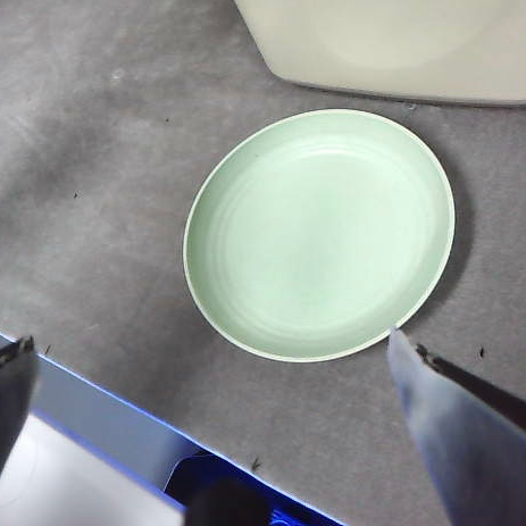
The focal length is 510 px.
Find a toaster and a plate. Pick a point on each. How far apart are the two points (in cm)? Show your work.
Toaster: at (415, 38), depth ≈ 32.3 cm
Plate: at (318, 233), depth ≈ 38.3 cm
Gap across the image ≈ 13.0 cm
Depth gap = 38.3 - 32.3 = 6.0 cm
Total distance = √(gap across the image² + depth gap²) = √(13.0² + 6.0²) = 14.3 cm
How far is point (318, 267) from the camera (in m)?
0.373
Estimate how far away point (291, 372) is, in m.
0.359
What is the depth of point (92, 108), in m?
0.555
